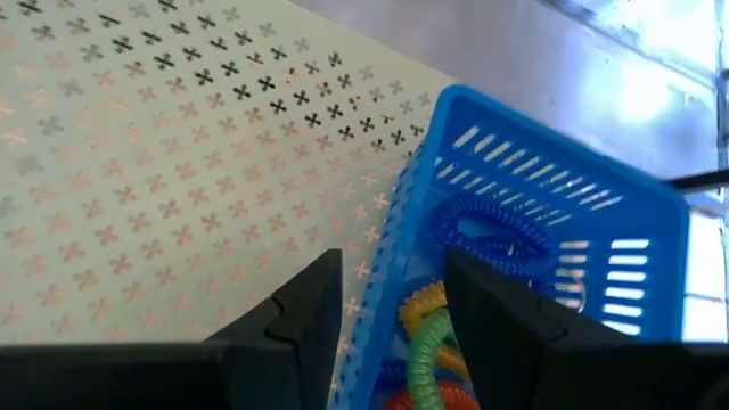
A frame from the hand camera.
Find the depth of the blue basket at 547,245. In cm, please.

roughly 17.9 centimeters

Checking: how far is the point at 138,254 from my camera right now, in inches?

roughly 5.1 inches

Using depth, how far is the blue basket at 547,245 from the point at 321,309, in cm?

roughly 14.4 centimeters

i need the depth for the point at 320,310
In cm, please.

roughly 7.3 centimeters

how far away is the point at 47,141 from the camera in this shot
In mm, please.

roughly 126 millimeters

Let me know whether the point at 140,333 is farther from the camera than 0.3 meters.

no

